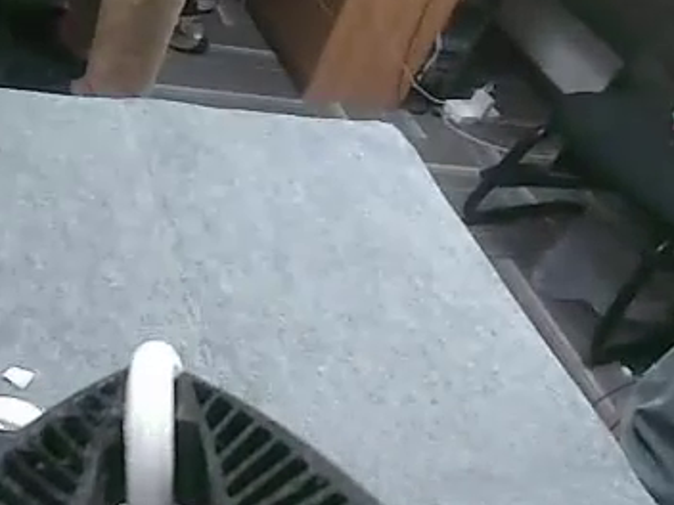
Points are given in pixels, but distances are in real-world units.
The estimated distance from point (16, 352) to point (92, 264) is 8.8 cm.
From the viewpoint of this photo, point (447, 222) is 73.5 cm away.
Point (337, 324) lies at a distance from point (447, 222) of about 18.5 cm.
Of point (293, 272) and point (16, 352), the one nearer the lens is point (16, 352).
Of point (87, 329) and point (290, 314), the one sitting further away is point (290, 314).
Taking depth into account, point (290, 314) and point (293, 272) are 4.2 cm apart.
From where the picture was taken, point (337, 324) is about 59.0 cm away.
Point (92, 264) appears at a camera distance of 53.6 cm.
